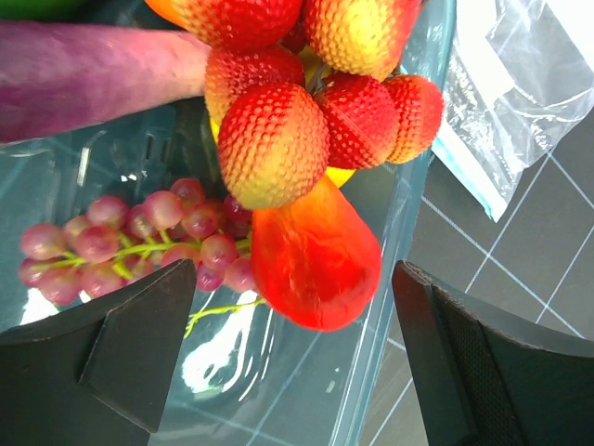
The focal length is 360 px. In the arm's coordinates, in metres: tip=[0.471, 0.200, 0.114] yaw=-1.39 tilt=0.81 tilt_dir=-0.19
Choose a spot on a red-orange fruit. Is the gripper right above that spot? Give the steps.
Red-orange fruit: pixel (316, 255)
Going straight down, the gripper lands at: (291, 266)
Error right in the image: about 0.007 m
Error up in the image: about 0.006 m
Image right, in the arm's axes = (cos(yaw), sin(yaw)) = (cos(-1.39), sin(-1.39)) = (0.180, -0.984)
Image up, in the arm's axes = (-sin(yaw), cos(yaw)) = (0.984, 0.180)
Move = error right * image right + error up * image up = 0.007 * (0.180, -0.984) + 0.006 * (0.984, 0.180) = (0.007, -0.006) m
New position = tip + move = (0.471, 0.200) + (0.007, -0.006) = (0.478, 0.194) m
Length of the move = sqrt(0.007^2 + (-0.006)^2) = 0.009 m
Lined up (within 0.02 m)? 0.009 < 0.02, so yes
